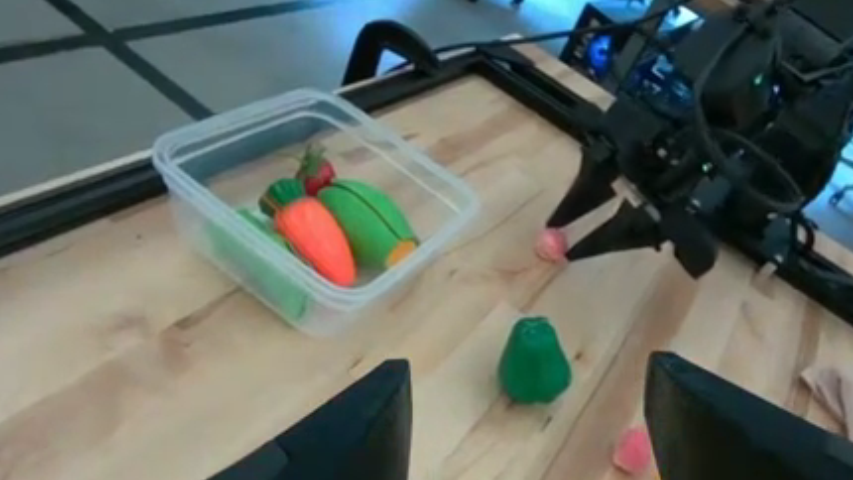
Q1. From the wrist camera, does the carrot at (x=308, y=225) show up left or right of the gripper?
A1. left

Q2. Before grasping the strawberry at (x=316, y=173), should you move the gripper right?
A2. no

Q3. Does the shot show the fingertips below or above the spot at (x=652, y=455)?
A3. above

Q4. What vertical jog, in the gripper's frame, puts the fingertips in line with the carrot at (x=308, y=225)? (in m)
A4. down by 0.062 meters

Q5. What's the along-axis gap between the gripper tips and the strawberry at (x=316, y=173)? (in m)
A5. 0.388 meters

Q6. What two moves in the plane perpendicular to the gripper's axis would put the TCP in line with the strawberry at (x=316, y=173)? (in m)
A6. left by 0.125 meters; down by 0.041 meters

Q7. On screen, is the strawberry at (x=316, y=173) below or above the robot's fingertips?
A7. above

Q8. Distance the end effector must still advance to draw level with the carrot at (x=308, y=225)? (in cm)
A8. 32.0 centimeters

